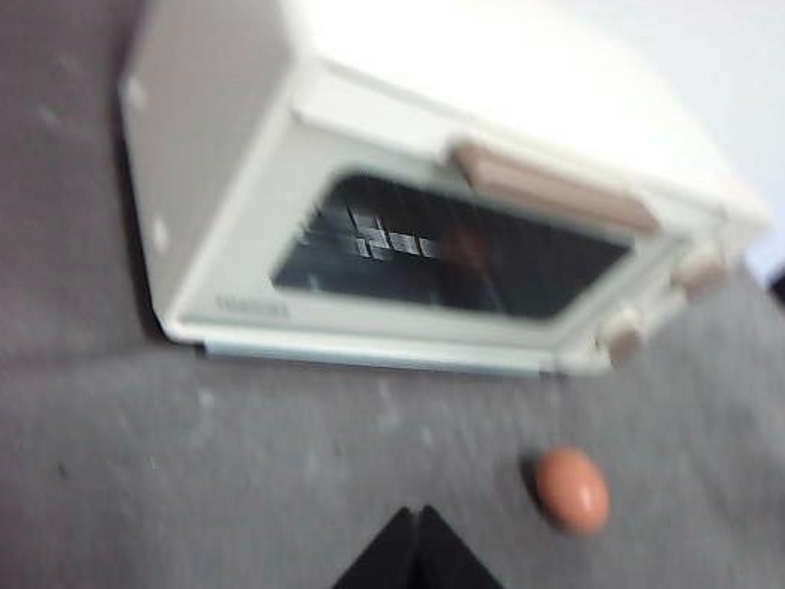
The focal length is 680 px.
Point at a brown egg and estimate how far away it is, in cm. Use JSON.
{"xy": [572, 487], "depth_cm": 46.3}
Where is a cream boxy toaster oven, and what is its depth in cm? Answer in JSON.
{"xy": [418, 184], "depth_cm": 32.2}
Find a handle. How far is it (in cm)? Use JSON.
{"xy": [491, 173], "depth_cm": 29.6}
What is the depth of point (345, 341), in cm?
41.7
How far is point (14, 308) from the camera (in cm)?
35.1
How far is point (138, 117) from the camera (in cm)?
41.1
